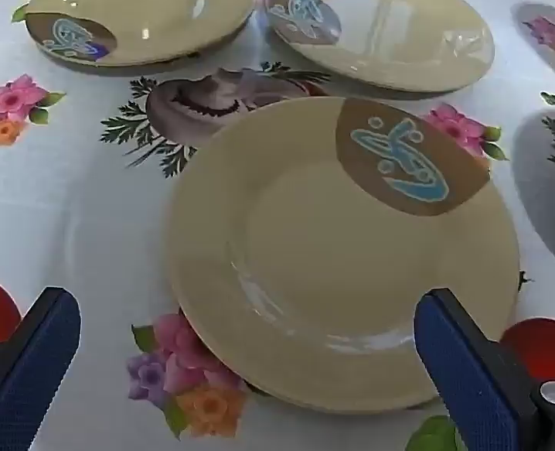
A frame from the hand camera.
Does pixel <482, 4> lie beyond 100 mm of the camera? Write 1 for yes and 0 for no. 1
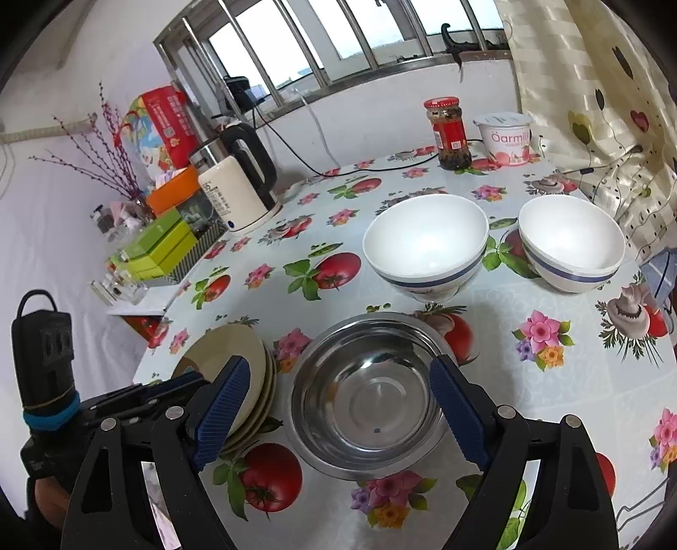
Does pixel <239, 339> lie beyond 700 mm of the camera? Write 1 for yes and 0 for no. 0
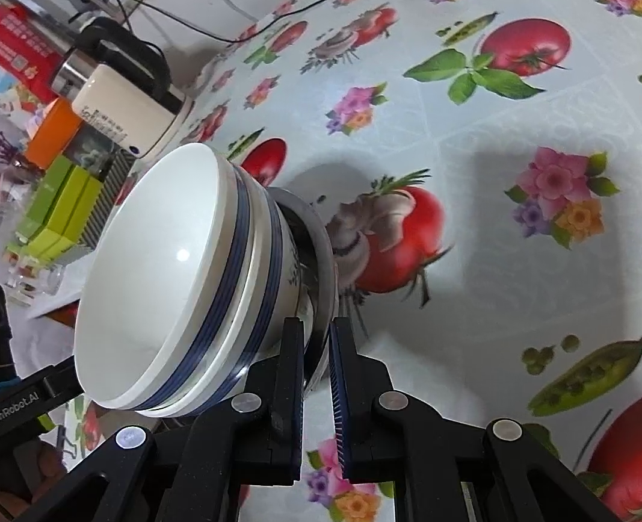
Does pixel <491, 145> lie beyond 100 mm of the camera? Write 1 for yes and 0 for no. 1
